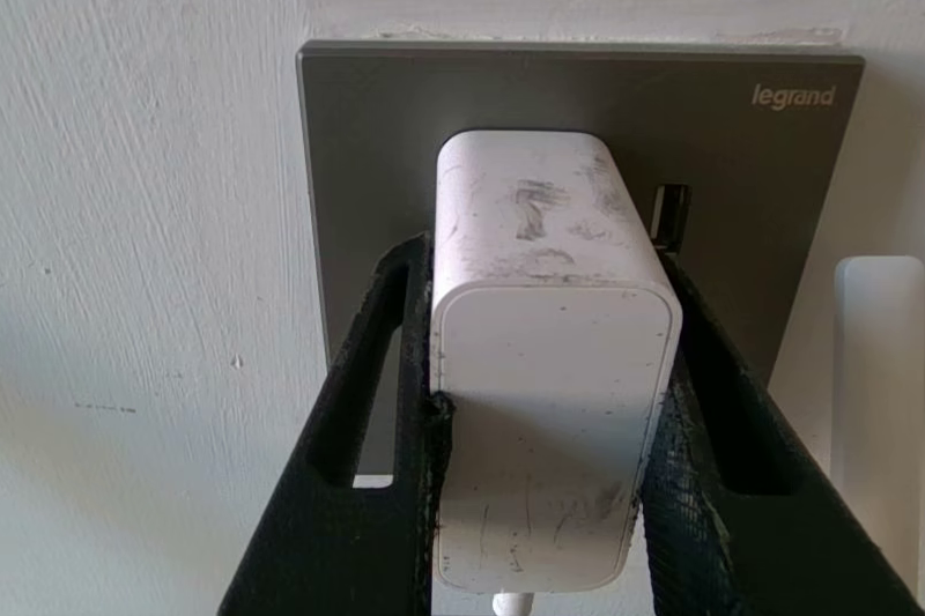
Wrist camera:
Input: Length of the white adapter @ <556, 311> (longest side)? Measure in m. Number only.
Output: 0.074
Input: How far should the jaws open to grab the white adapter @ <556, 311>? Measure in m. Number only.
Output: 0.031
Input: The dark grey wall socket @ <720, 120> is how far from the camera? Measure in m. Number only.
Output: 0.123
